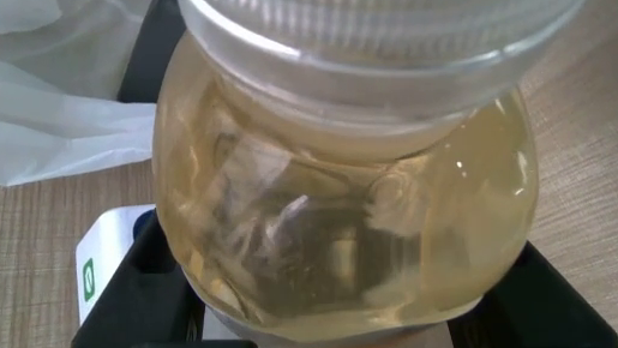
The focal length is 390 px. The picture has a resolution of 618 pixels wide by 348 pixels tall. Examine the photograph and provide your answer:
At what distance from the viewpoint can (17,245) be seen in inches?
7.30

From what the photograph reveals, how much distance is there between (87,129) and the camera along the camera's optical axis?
21.1cm

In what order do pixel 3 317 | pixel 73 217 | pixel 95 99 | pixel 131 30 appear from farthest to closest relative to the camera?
pixel 131 30, pixel 95 99, pixel 73 217, pixel 3 317

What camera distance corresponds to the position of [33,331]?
0.172 meters

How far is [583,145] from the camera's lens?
1.140ft

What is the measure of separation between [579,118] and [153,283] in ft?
1.253

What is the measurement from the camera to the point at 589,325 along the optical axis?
0.073 meters

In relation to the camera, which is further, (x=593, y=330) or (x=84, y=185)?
(x=84, y=185)

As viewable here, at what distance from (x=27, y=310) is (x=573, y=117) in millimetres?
414

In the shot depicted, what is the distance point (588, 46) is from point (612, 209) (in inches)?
5.27

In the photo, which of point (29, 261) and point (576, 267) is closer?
point (29, 261)

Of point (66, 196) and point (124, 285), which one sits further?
point (66, 196)

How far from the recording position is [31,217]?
0.196 m

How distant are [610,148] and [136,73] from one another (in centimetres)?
36.5

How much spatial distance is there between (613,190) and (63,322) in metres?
0.397

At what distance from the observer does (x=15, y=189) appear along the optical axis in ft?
0.644

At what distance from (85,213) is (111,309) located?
172 millimetres

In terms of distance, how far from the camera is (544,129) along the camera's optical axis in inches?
14.47

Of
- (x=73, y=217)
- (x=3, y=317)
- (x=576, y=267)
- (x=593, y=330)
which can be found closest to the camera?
(x=593, y=330)

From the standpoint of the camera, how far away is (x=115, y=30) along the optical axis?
11.42 inches

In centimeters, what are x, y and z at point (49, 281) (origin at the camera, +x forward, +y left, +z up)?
(18.6, 13.0, -5.4)

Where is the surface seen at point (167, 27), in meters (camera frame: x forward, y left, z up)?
(0.211, 0.078, 0.081)

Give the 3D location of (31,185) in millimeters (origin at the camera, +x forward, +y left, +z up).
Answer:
(203, 152, -6)
